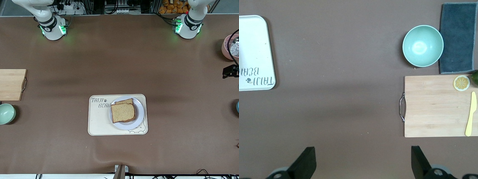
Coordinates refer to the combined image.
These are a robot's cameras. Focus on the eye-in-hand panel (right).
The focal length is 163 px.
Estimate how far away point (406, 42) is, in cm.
55.4
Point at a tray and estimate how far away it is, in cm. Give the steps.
Location: (255, 51)
Endpoints: (257, 15), (257, 90)
Apparent size = 90 − 15 = 75 px
True size ≈ 27.1 cm
Depth = focal length × true size ÷ apparent size = 163 × 27.1 ÷ 75 = 58.9 cm
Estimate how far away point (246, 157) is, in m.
0.672
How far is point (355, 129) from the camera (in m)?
0.638
